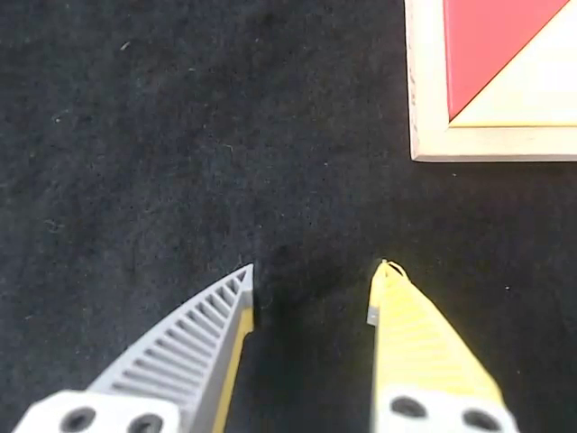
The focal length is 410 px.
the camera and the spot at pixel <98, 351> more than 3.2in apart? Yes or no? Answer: Yes.
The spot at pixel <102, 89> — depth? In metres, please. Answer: About 0.144m.
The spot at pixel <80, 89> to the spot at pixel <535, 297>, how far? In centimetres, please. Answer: About 17.1cm.
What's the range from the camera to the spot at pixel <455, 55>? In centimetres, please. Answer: About 14.3cm.
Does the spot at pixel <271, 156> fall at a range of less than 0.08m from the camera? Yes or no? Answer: No.
